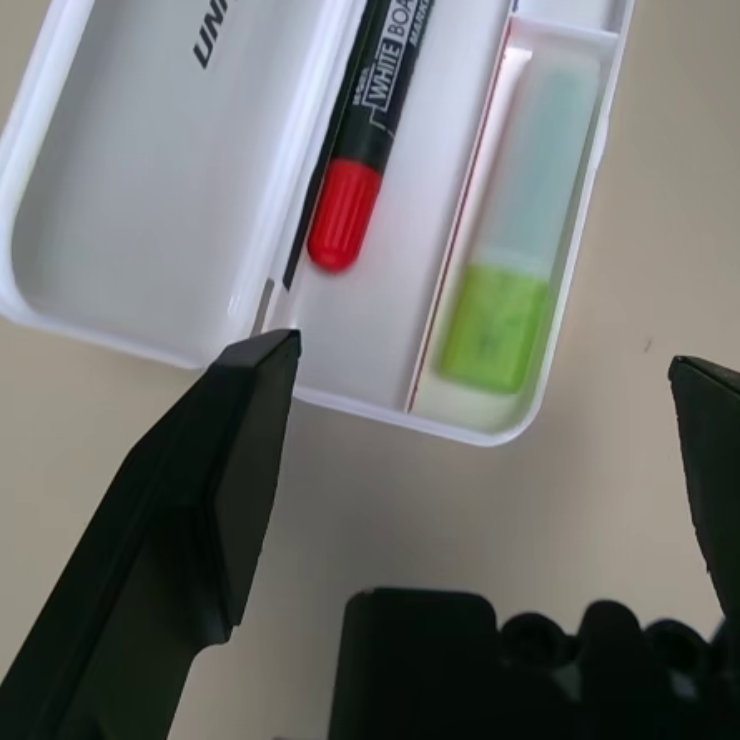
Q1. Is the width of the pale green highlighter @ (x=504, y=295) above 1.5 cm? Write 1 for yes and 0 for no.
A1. 1

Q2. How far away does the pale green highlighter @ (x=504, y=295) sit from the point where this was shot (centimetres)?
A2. That's 19.4 cm.

